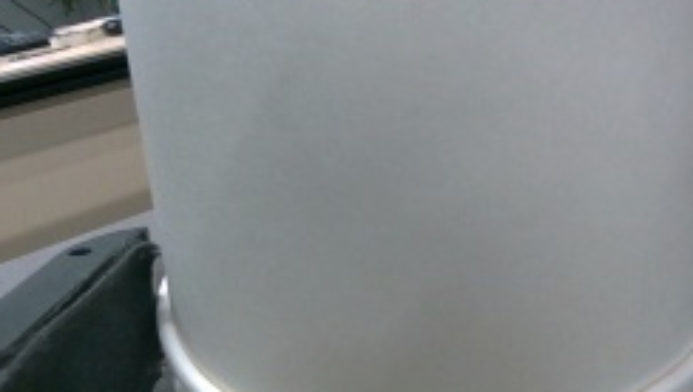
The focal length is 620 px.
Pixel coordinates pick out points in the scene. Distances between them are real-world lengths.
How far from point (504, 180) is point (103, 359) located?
0.061 m

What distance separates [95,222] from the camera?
1.449 meters

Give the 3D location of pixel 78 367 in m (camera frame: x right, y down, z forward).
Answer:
(-0.033, 0.021, 0.077)

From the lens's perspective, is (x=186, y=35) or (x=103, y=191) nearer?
(x=186, y=35)

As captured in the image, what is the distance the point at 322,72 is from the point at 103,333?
0.054 m

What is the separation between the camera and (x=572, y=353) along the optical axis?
0.054m

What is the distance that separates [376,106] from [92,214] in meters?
1.511

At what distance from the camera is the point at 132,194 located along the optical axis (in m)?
1.482

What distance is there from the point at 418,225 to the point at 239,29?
2.1 centimetres

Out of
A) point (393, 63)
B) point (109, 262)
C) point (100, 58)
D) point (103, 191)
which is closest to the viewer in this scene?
point (393, 63)

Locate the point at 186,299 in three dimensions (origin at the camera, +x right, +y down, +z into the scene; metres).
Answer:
(-0.017, 0.011, 0.067)

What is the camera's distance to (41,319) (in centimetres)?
7.4

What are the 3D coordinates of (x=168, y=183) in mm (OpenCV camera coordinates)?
(-17, -1, 62)

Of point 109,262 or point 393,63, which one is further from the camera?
point 109,262

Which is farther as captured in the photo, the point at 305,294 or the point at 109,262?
the point at 109,262

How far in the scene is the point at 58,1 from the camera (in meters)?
2.224

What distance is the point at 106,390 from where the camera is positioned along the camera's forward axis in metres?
0.084

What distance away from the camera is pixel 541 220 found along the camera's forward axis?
5.0 centimetres

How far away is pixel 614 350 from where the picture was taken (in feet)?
0.184

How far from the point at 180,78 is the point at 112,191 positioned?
1492mm

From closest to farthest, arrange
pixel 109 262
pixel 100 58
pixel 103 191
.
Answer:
1. pixel 109 262
2. pixel 100 58
3. pixel 103 191

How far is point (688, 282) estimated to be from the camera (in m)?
0.060

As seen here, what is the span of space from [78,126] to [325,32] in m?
1.454
